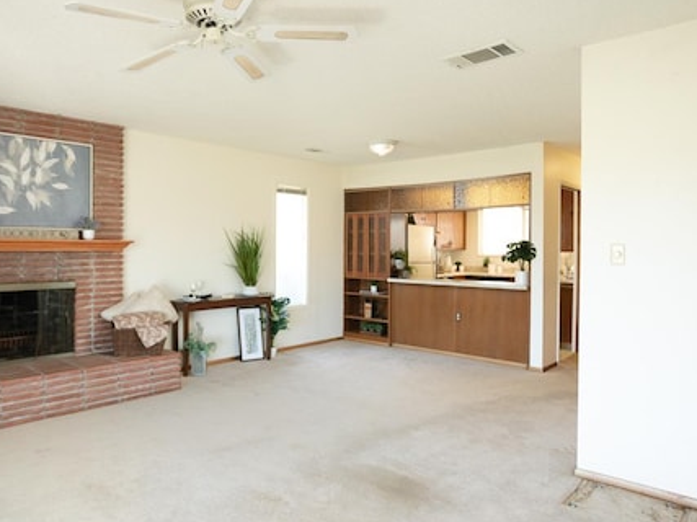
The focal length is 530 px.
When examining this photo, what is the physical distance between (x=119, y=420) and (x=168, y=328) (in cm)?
128

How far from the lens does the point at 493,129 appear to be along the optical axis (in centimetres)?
532

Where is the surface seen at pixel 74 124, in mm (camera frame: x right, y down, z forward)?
(-2492, -1237, 4604)

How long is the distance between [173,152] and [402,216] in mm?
3266

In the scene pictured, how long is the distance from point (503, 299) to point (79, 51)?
4.97 m

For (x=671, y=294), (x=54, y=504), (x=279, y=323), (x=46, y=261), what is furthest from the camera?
(x=279, y=323)

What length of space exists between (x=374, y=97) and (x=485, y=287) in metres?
3.11

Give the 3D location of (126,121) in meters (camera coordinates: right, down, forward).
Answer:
(-2.06, -1.29, 4.75)

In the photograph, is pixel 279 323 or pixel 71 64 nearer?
pixel 71 64

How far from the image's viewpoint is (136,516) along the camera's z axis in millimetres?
2410

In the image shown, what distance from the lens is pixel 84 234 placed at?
15.0ft

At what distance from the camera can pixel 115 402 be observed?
13.8ft

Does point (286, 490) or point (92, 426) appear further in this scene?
point (92, 426)

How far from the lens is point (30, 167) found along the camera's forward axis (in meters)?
4.32

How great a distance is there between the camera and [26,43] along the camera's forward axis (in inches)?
112

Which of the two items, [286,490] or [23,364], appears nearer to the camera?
[286,490]

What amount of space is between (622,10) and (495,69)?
88 cm

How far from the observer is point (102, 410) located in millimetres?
4047

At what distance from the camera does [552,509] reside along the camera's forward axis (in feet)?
8.99

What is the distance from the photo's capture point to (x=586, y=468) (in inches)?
125

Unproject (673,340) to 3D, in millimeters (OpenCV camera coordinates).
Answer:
(1664, 416, 2962)

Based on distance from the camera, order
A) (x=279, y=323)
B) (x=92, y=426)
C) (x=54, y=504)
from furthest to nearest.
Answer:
(x=279, y=323)
(x=92, y=426)
(x=54, y=504)

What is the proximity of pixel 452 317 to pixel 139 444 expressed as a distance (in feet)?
14.2
